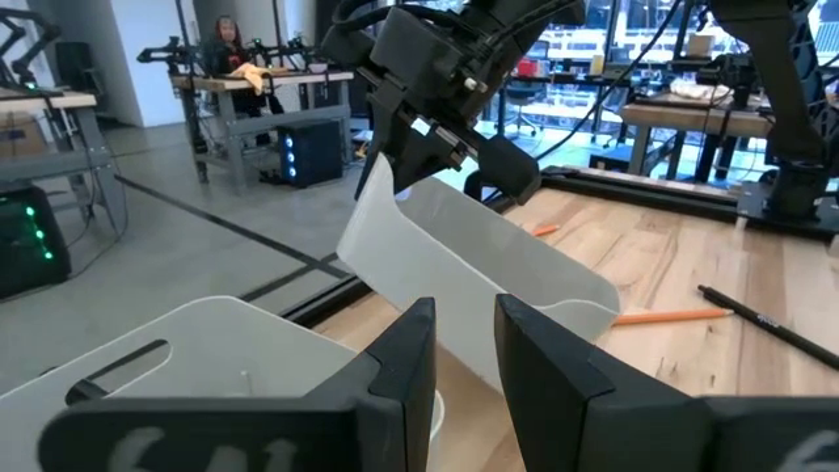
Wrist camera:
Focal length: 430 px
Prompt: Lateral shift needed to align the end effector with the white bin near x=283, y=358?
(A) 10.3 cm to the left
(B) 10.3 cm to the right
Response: (A) 10.3 cm to the left

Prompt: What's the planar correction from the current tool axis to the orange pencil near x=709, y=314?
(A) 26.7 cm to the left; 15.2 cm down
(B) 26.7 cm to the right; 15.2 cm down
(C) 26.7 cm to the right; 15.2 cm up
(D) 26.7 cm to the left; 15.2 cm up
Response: (B) 26.7 cm to the right; 15.2 cm down

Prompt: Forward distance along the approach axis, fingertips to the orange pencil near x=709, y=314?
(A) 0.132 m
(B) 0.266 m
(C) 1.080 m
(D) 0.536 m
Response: (B) 0.266 m

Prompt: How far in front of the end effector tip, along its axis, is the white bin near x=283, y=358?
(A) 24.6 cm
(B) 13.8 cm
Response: (B) 13.8 cm

